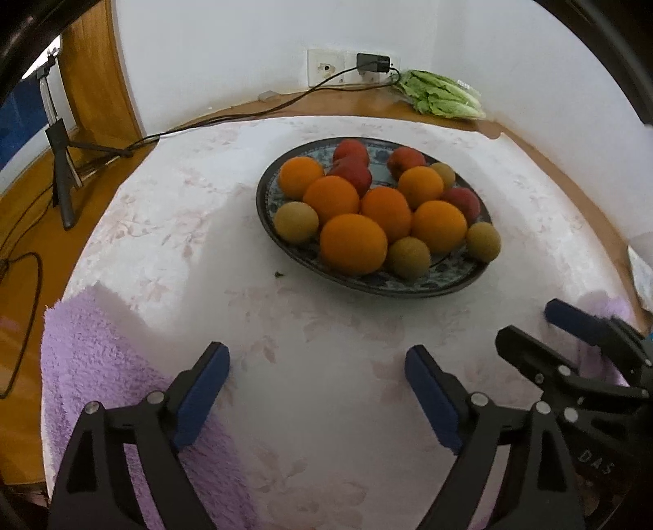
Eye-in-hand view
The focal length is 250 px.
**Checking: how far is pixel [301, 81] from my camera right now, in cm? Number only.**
38.7

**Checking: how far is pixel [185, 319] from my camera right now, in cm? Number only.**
12.8

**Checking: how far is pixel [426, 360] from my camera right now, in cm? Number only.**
9.6

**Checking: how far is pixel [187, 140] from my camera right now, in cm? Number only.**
27.4

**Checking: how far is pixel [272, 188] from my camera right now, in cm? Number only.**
17.1

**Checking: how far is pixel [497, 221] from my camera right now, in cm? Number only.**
18.3

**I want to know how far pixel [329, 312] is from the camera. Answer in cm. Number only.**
13.3

